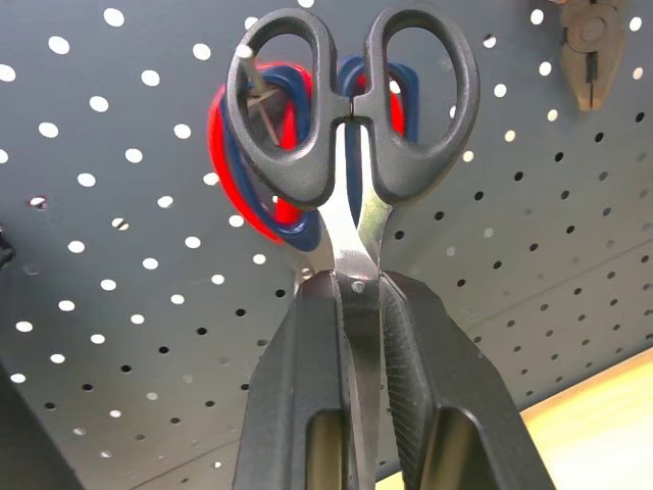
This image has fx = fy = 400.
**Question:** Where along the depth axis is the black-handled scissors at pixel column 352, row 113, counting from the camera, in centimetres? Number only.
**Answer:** 9.6

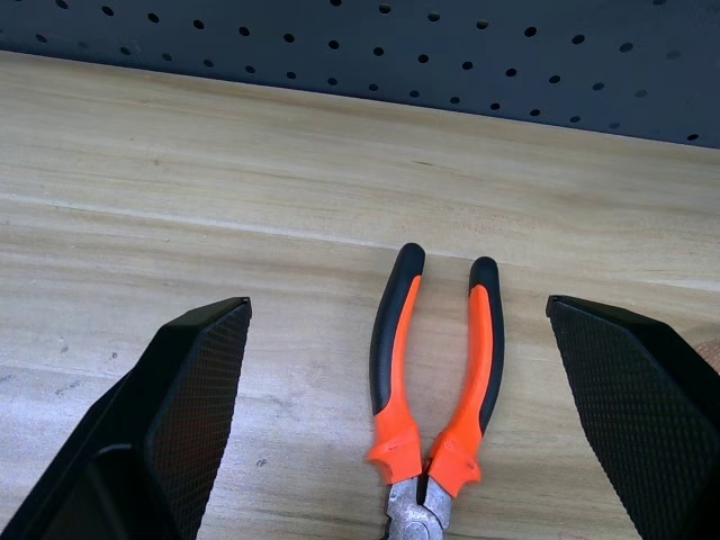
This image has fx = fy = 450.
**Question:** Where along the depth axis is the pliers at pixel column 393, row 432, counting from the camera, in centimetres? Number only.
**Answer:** 17.1

